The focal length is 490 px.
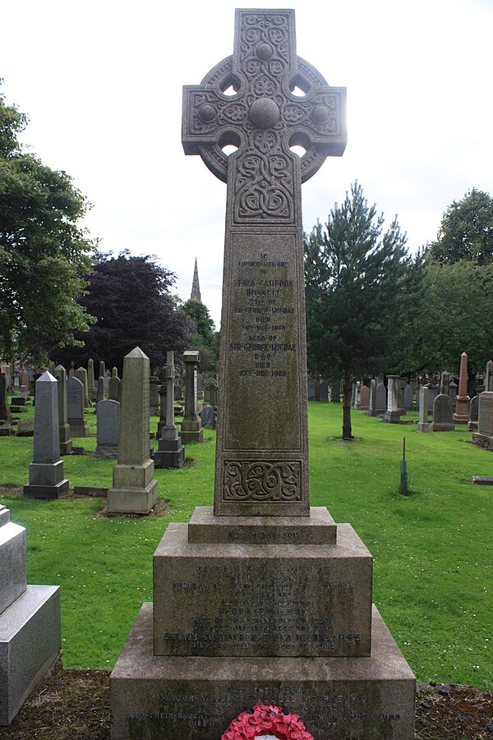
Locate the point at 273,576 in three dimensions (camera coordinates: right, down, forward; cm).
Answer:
(17, 133, 315)

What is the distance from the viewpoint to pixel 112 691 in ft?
9.50

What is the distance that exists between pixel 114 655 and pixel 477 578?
436 cm

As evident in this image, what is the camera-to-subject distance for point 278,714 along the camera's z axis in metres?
2.70

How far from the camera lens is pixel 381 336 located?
53.2 feet

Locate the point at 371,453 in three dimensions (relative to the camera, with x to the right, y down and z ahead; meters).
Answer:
(3.77, 2.52, 14.70)

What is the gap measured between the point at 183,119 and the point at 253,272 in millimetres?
1350

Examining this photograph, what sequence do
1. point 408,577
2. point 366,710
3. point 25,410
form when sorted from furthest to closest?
point 25,410
point 408,577
point 366,710

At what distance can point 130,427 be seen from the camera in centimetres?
844

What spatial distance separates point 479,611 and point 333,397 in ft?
101

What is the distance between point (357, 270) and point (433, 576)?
467 inches

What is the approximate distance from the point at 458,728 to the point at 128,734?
2081mm

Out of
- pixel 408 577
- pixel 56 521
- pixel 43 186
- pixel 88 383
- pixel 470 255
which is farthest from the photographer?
pixel 470 255

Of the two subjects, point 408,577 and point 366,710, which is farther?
point 408,577

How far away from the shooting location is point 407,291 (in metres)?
17.0

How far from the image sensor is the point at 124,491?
838cm

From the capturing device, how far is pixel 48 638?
139 inches

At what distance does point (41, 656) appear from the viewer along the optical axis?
3434 mm

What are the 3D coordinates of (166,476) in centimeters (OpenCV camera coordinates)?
(-185, 246, 1126)

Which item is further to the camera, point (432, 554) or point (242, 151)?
point (432, 554)

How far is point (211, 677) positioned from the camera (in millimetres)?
2910

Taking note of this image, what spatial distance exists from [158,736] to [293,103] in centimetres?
443
